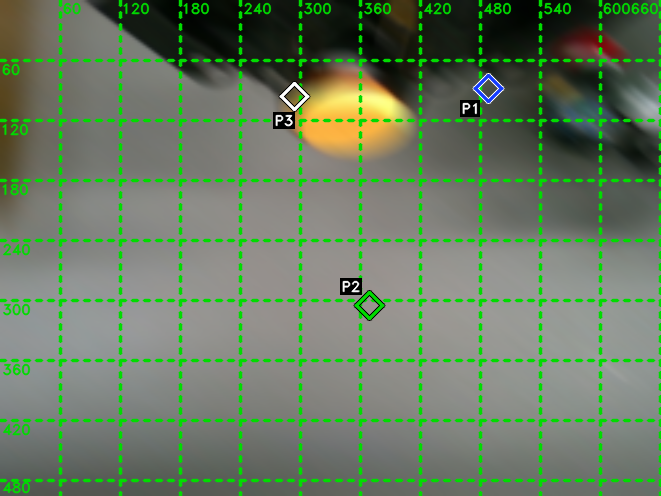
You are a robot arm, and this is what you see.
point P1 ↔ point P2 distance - 20.2cm.
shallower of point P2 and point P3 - Point P3.
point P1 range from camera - 32.3cm.
